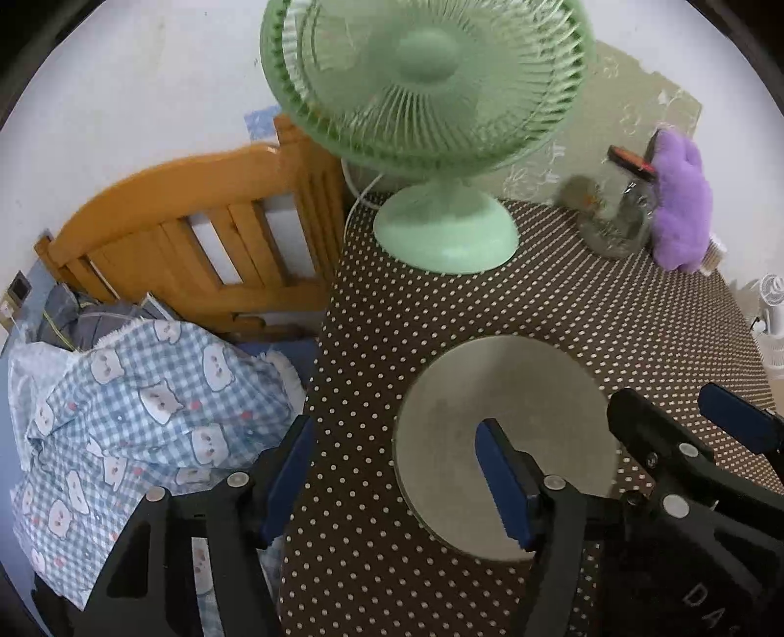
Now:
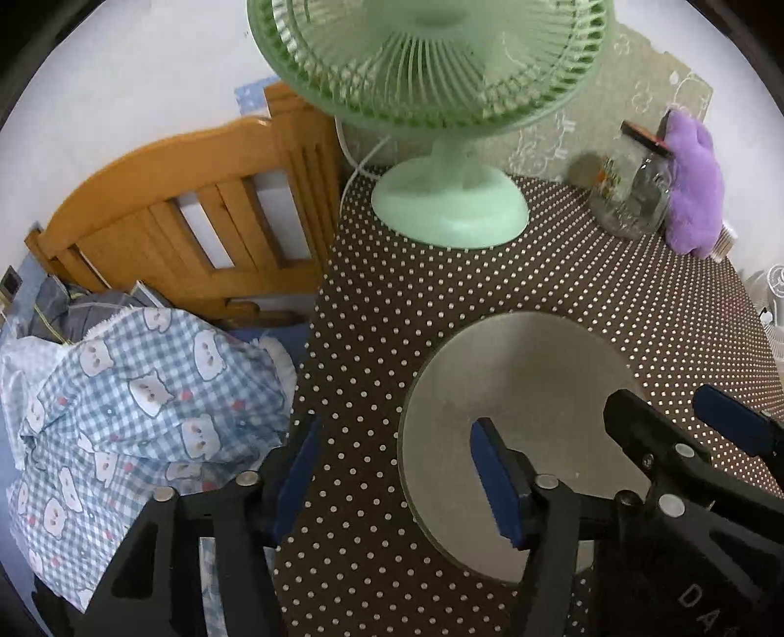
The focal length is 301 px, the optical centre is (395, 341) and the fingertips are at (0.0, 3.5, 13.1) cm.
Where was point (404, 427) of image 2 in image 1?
[398, 433]
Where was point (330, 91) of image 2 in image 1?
[336, 133]
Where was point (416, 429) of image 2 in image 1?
[409, 435]
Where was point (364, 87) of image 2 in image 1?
[366, 129]
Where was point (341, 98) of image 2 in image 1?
[345, 139]
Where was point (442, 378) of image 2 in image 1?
[430, 391]
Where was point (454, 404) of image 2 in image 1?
[447, 412]
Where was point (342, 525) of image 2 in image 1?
[346, 517]
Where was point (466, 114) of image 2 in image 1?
[457, 155]
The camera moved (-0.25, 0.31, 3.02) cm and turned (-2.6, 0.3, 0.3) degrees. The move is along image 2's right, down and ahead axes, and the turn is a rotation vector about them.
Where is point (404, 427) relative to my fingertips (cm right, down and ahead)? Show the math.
Match in image 1: (398, 433)
Lens distortion: too large to triangulate
Depth ≈ 11.3 cm
Right of the camera = (x − centre x) × depth ÷ focal length = (404 − 395) × 11.3 ÷ 301 = 0.3 cm
Down from the camera = (y − centre y) × depth ÷ focal length = (427 − 341) × 11.3 ÷ 301 = 3.2 cm
Offset = (right, down, depth) − fingertips = (0.3, 3.2, 11.3) − (0.0, 3.5, 13.1) = (0.3, -0.3, -1.8) cm
Between the fingers? yes
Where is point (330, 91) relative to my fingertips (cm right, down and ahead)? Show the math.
Match in image 1: (336, 133)
Lens distortion: too large to triangulate
Depth ≈ 13.2 cm
Right of the camera ≈ -3.9 cm
Down from the camera ≈ -15.0 cm
Offset = (right, down, depth) − fingertips = (-3.9, -15.0, 13.2) − (0.0, 3.5, 13.1) = (-3.9, -18.5, 0.1) cm
Between the fingers? no
